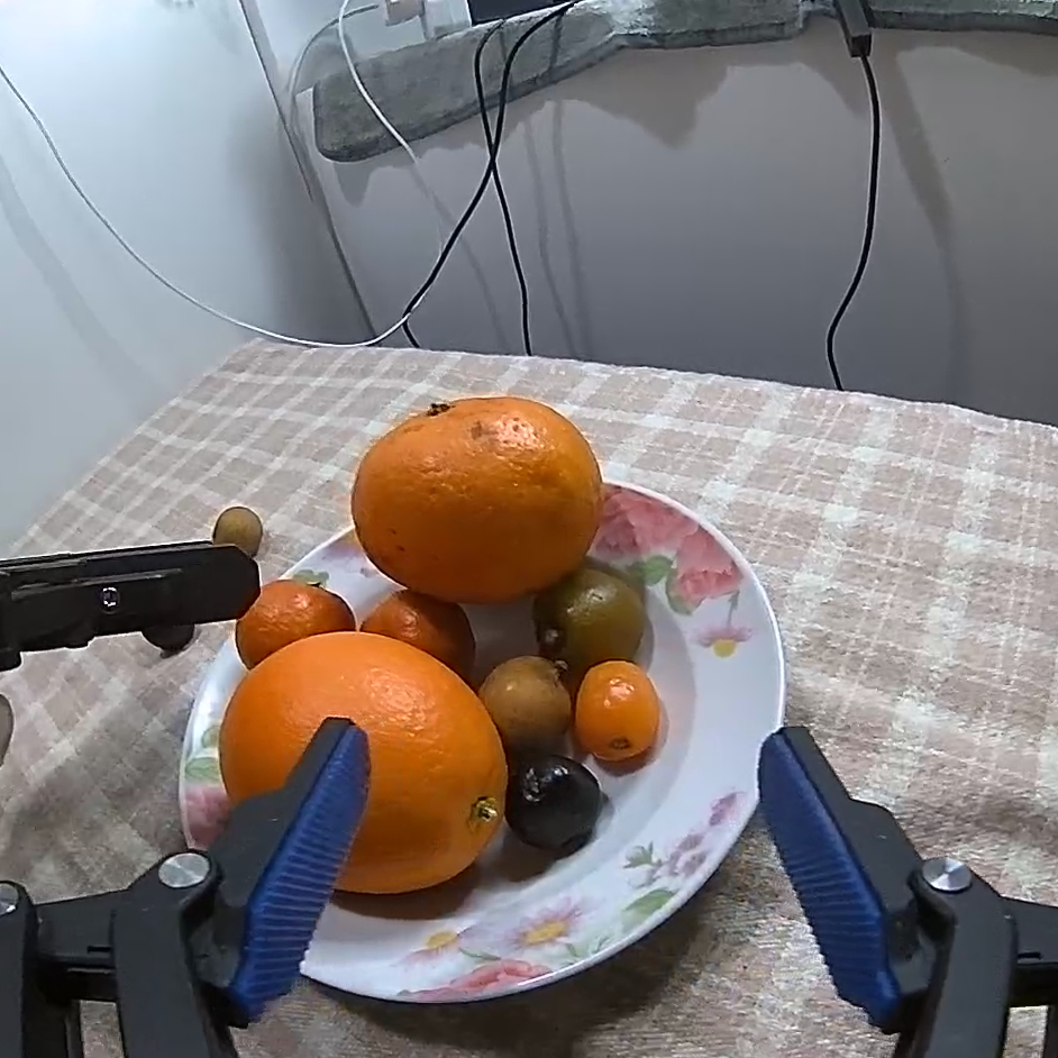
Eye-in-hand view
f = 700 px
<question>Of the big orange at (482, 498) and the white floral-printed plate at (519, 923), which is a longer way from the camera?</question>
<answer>The big orange</answer>
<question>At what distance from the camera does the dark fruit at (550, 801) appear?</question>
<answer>Approx. 16.3 centimetres</answer>
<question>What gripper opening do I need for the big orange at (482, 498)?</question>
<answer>Approx. 7.1 centimetres</answer>
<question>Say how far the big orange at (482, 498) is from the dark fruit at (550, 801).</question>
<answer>Approx. 7.8 centimetres</answer>
